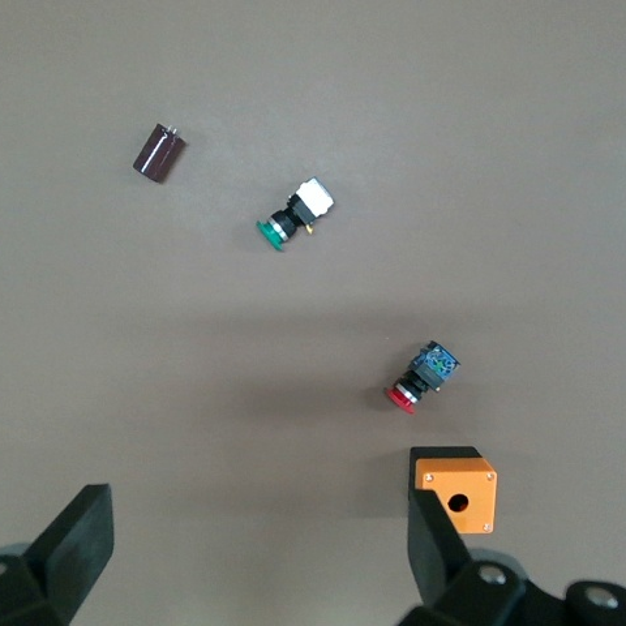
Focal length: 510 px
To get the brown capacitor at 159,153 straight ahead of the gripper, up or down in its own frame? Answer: up
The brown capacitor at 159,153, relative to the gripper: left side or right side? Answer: left
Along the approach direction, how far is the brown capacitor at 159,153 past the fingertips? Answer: 36.2 centimetres
